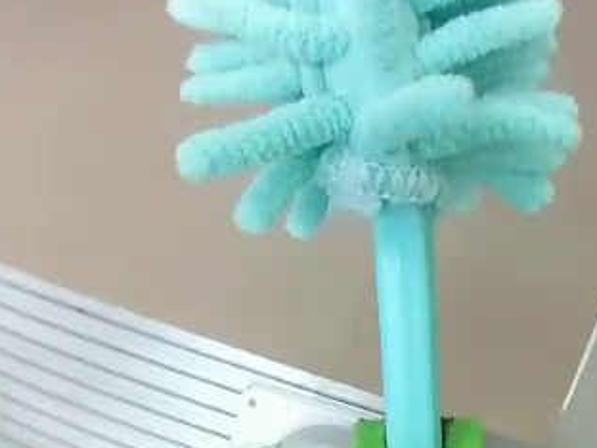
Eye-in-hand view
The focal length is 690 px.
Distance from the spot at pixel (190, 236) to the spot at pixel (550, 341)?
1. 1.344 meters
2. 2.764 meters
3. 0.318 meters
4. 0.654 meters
3
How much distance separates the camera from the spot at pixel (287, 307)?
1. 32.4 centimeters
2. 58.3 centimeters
2
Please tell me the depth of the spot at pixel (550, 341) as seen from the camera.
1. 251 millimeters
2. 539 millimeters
2
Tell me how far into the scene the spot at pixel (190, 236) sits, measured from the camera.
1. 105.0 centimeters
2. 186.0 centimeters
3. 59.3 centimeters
3
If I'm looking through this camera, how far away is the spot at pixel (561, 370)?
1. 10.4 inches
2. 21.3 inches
2
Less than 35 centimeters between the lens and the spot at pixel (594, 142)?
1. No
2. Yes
1
